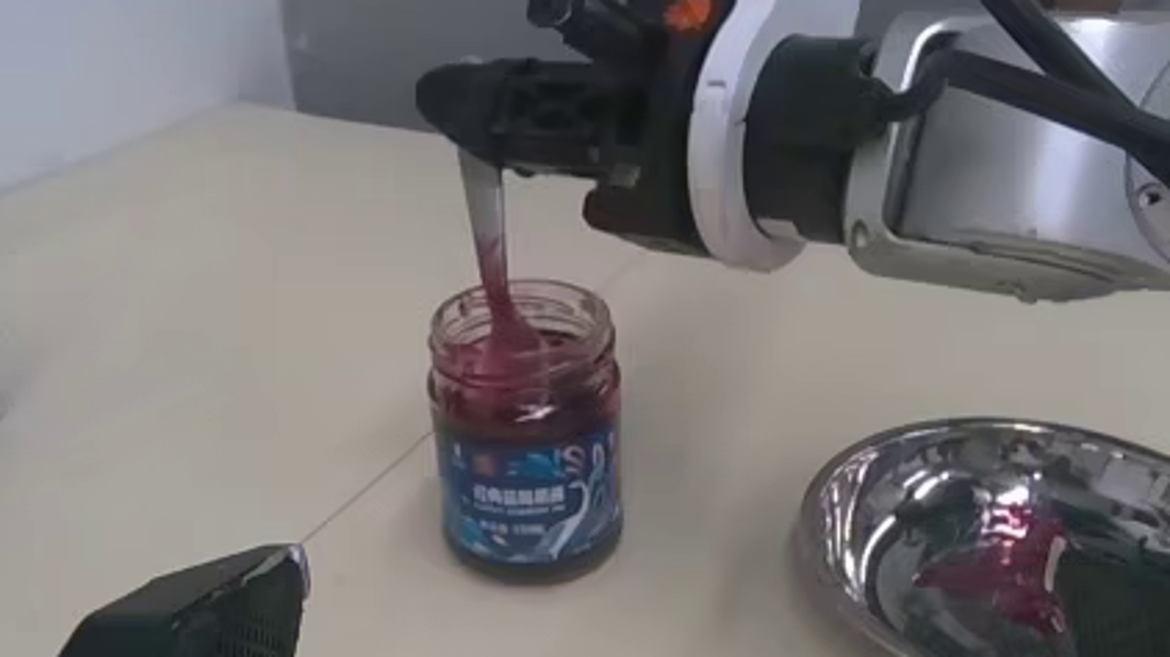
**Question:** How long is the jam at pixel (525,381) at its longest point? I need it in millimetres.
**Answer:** close to 89 mm

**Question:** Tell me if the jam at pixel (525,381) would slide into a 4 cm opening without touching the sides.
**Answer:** no

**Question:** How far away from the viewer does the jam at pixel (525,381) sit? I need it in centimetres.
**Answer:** I'd estimate 29.9 cm.

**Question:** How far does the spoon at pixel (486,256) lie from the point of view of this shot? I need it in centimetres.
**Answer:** 33.2 cm from the camera.

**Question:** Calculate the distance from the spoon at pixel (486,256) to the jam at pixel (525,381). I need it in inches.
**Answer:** Approximately 2.2 in.

